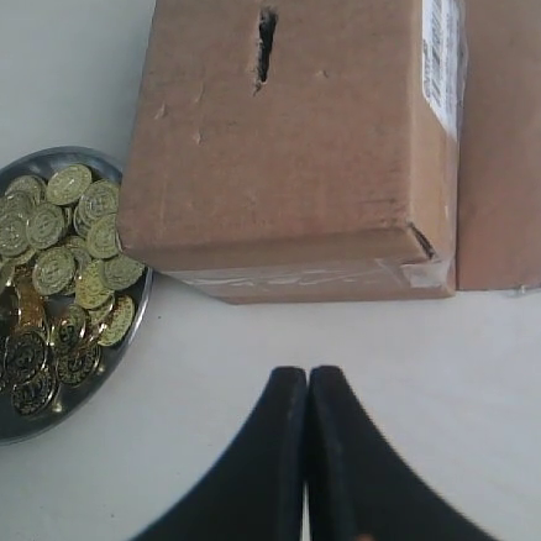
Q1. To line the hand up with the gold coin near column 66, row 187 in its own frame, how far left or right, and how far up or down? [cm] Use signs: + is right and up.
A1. (-16.4, -4.2)

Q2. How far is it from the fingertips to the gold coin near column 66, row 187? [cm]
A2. 36.2

